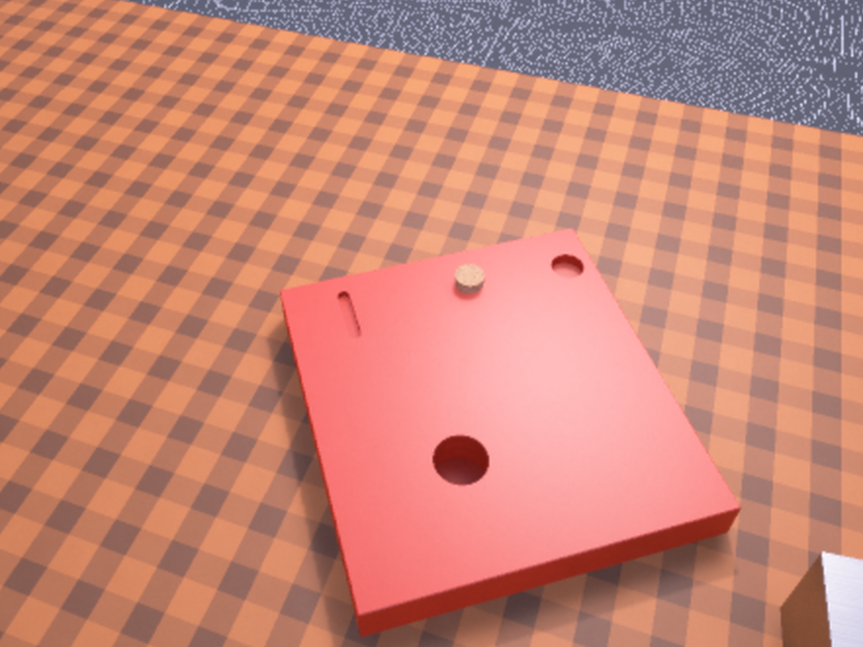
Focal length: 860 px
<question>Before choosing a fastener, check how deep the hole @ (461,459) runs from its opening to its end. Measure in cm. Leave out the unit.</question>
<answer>2.1</answer>
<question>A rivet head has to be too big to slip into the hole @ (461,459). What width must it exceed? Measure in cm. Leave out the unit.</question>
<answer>2.7</answer>
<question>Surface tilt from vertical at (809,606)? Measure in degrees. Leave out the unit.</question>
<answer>0</answer>
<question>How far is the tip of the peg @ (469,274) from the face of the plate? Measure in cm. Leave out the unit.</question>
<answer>0.7</answer>
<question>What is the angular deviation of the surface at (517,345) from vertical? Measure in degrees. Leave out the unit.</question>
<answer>90</answer>
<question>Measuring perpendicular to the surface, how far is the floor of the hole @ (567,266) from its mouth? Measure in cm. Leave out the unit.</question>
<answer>0.7</answer>
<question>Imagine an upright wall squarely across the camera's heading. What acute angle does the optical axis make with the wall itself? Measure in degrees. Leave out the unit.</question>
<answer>39</answer>
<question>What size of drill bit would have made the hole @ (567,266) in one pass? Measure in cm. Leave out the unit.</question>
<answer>1.9</answer>
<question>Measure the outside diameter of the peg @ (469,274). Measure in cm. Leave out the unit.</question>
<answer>1.6</answer>
